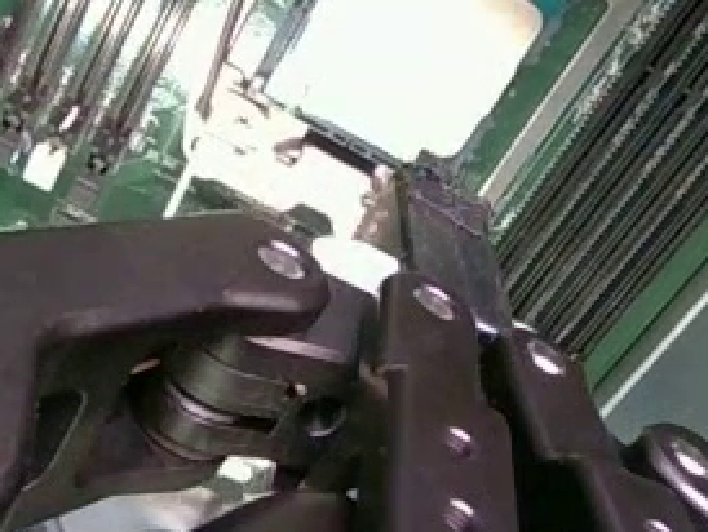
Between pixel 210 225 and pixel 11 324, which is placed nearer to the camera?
pixel 11 324

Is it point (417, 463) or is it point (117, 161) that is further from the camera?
point (117, 161)

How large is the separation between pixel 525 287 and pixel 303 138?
0.066 meters

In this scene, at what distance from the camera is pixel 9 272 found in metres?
0.090

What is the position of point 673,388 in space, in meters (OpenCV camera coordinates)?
(0.075, 0.029, 0.242)

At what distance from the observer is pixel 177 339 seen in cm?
10.3

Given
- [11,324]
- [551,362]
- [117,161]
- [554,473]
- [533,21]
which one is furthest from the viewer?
[117,161]

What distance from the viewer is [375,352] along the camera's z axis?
0.112 m

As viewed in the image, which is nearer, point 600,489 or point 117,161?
point 600,489

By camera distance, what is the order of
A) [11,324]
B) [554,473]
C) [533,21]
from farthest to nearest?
[533,21]
[554,473]
[11,324]

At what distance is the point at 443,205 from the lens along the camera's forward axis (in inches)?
6.34

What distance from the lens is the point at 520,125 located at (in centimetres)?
23.1

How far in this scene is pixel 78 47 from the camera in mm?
221

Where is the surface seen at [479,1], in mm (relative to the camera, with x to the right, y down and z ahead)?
(26, -54, 211)

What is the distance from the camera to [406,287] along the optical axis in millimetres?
125

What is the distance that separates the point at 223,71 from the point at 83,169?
3.7cm

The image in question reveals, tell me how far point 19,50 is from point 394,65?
80 millimetres

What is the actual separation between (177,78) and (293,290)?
126 millimetres

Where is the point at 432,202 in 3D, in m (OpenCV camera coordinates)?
(0.012, -0.010, 0.160)

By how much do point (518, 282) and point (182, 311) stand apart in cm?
15.9

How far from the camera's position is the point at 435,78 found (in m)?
0.219

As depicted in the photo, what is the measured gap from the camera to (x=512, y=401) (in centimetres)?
12.1

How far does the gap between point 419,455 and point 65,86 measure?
0.530 ft
